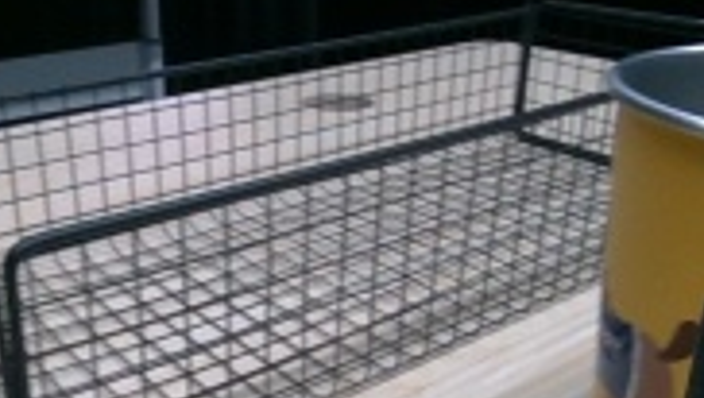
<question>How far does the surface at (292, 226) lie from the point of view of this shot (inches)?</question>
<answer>Looks like 15.4in.</answer>
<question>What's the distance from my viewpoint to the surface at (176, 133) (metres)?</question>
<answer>0.525m or so.</answer>
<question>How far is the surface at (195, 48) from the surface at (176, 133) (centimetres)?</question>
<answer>It's about 219.7cm.</answer>
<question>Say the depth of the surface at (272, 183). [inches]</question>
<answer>8.5in.</answer>
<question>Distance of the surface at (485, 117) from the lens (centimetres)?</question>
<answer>Its depth is about 57.3cm.</answer>
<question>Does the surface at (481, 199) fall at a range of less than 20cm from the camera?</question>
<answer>no</answer>
